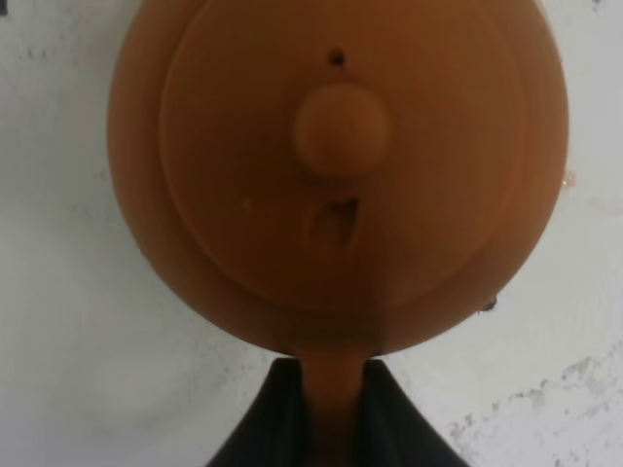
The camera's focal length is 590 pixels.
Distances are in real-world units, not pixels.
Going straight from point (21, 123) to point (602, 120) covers 16.0 cm.
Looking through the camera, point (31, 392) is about 16.8 cm away.
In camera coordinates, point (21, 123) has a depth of 16.1 cm.
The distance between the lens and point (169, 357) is 16.9 cm.
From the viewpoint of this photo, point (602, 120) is 16.8 cm away.
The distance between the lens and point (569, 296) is 17.3 cm.
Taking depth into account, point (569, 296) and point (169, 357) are 11.6 cm apart.
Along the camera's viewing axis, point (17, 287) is 16.5 cm out.
